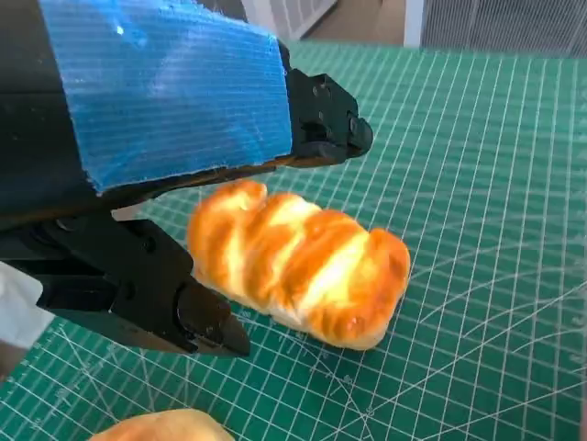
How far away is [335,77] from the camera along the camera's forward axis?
0.298 meters

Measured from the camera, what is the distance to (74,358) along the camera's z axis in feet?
0.637

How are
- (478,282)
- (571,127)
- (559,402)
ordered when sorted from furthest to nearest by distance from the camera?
(571,127), (478,282), (559,402)

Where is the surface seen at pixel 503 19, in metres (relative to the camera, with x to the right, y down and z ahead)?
(0.646, -0.622, 1.092)

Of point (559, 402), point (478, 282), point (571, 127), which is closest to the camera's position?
point (559, 402)

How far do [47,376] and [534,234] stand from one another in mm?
270

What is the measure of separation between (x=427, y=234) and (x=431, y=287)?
1.24 inches

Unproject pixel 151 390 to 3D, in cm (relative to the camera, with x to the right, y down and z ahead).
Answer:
(-7.0, 8.3, 17.7)

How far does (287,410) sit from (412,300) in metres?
0.079

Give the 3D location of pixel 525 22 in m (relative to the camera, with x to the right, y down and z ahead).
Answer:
(0.700, -0.601, 1.071)

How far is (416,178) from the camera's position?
223 millimetres

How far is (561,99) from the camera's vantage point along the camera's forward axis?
23.9 centimetres

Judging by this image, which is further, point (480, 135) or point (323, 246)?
point (480, 135)

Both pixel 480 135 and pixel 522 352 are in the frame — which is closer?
pixel 522 352

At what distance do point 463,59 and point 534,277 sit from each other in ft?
0.625

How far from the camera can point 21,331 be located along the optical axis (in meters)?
0.209

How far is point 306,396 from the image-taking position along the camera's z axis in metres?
0.162

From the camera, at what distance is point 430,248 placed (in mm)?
194

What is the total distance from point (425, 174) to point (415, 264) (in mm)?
64

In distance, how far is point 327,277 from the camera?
146 millimetres

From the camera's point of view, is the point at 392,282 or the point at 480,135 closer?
the point at 392,282

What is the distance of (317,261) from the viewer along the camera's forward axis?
0.148 meters
